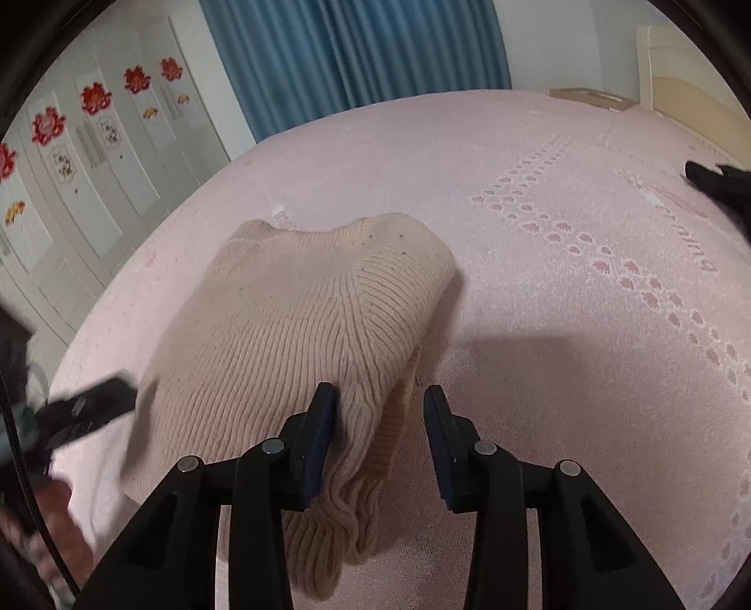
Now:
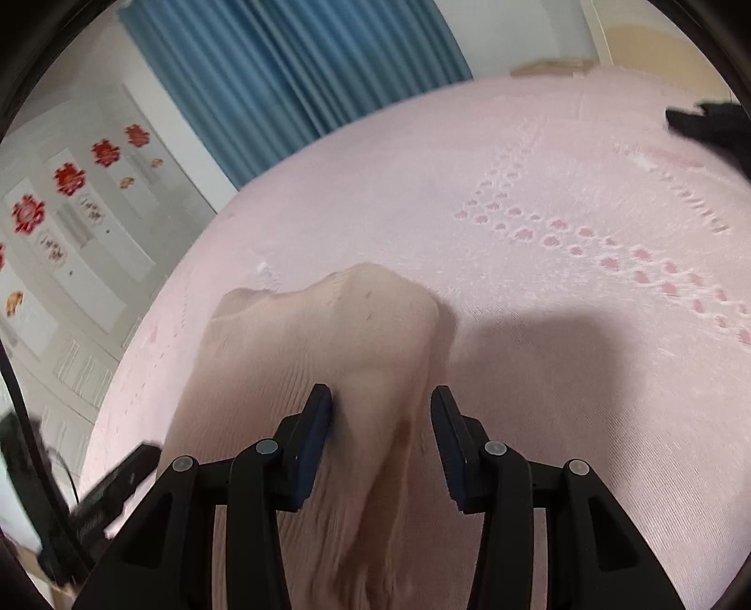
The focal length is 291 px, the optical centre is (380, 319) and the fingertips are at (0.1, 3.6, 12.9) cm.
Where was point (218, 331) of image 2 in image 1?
[234, 252]
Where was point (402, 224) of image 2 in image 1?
[423, 196]
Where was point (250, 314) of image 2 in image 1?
[267, 244]
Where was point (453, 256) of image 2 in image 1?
[466, 231]
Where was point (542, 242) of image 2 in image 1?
[546, 236]
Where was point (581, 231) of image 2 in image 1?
[581, 235]
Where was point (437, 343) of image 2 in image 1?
[442, 307]
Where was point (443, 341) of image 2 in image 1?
[448, 303]
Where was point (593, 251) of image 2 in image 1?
[589, 254]
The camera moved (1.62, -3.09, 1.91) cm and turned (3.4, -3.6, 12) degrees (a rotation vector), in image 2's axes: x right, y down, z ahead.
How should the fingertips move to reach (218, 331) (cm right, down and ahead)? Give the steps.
In image 1: (234, 252)
Lens distortion: too large to triangulate
Depth by eye ≈ 23.8 cm
Right of the camera ≈ -14.9 cm
Down from the camera ≈ 1.1 cm
From the fingertips = (right, down, depth) − fingertips = (-14.9, 1.1, 23.8) − (0.1, 3.6, 12.9) = (-15.0, -2.5, 10.9) cm
Is that point where the fingertips would close? no
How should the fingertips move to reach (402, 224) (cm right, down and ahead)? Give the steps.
In image 1: (423, 196)
Lens distortion: too large to triangulate
Depth by eye ≈ 30.2 cm
Right of the camera ≈ 2.4 cm
Down from the camera ≈ -10.3 cm
From the fingertips = (right, down, depth) − fingertips = (2.4, -10.3, 30.2) − (0.1, 3.6, 12.9) = (2.3, -13.9, 17.3) cm
Is that point where the fingertips would close? no
